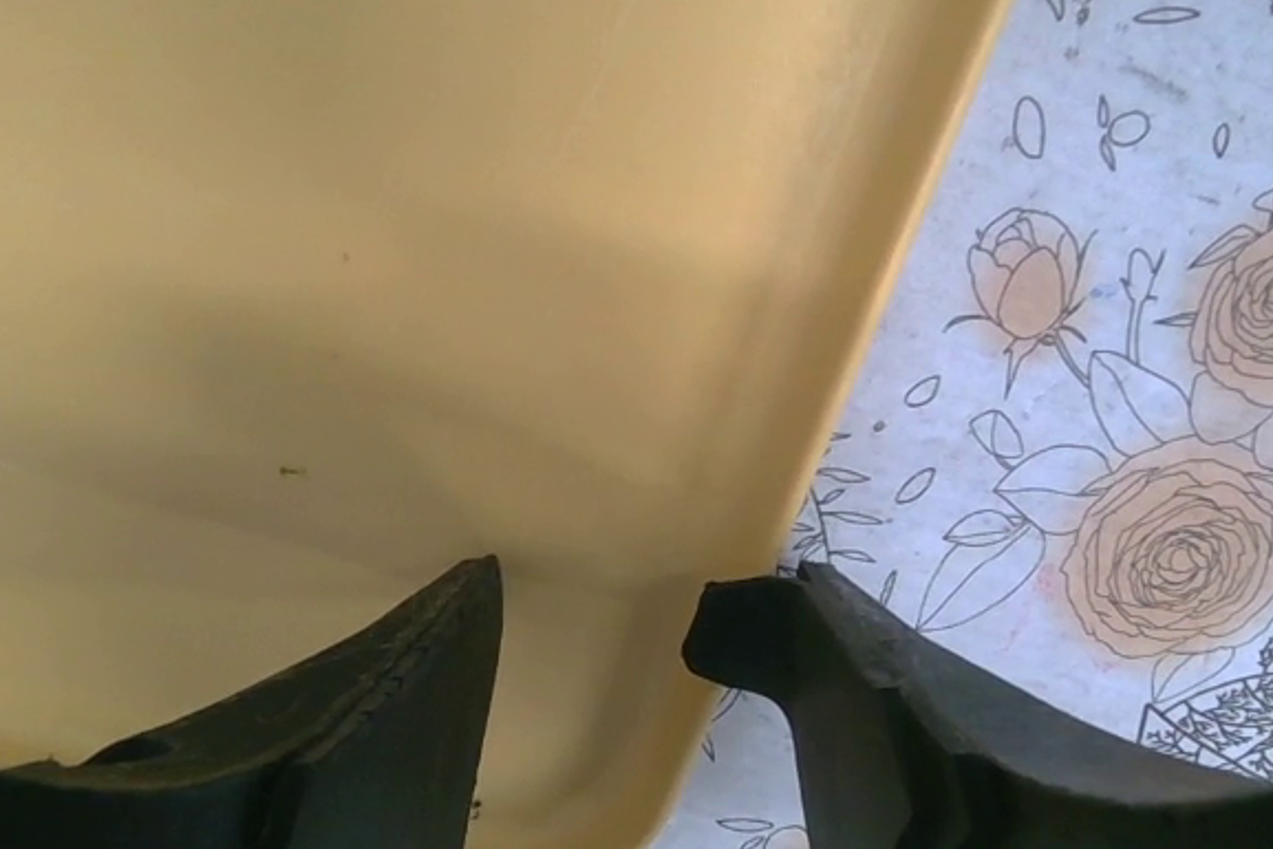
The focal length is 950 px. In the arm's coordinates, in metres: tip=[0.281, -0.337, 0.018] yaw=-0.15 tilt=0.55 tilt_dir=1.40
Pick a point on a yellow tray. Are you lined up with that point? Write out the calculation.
Yellow tray: pixel (259, 256)
Where the gripper would land: (632, 575)
Offset right in the picture ~ -0.053 m
Offset up in the picture ~ 0.051 m
Picture right, in the arm's axes = (cos(yaw), sin(yaw)) = (cos(-0.15), sin(-0.15)) = (0.989, -0.149)
Picture up, in the arm's axes = (-sin(yaw), cos(yaw)) = (0.149, 0.989)
Move = offset right * picture right + offset up * picture up = -0.053 * (0.989, -0.149) + 0.051 * (0.149, 0.989) = (-0.045, 0.058) m
Target = tip + move = (0.281, -0.337) + (-0.045, 0.058) = (0.236, -0.279) m
Length of the move = sqrt((-0.045)**2 + 0.058**2) = 0.073 m
Lined up (within 0.02 m)? 0.073 >= 0.02, so no
